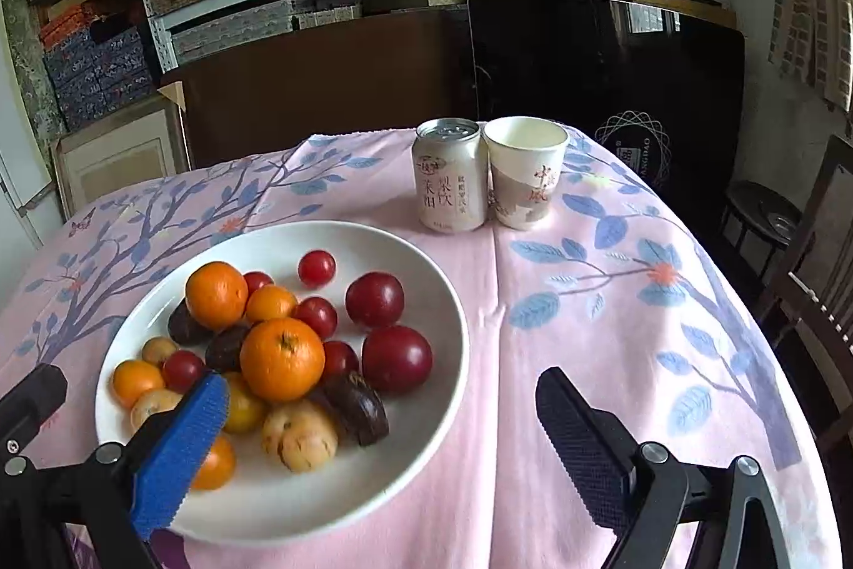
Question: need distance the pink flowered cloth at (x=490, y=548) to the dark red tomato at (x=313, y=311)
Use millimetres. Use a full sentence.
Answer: The real-world distance between the pink flowered cloth at (x=490, y=548) and the dark red tomato at (x=313, y=311) is approximately 175 mm.

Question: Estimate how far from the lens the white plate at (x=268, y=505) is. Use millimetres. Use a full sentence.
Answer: From the viewpoint of this photo, the white plate at (x=268, y=505) is 168 mm away.

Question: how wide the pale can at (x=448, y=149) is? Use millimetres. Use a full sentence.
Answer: Width-wise, the pale can at (x=448, y=149) comes in at 60 mm.

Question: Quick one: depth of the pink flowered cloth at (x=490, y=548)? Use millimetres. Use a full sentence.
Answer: From where the picture was taken, the pink flowered cloth at (x=490, y=548) is about 143 mm away.

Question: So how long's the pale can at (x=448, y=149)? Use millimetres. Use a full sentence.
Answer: The true length of the pale can at (x=448, y=149), not its pixel size, is 100 mm.

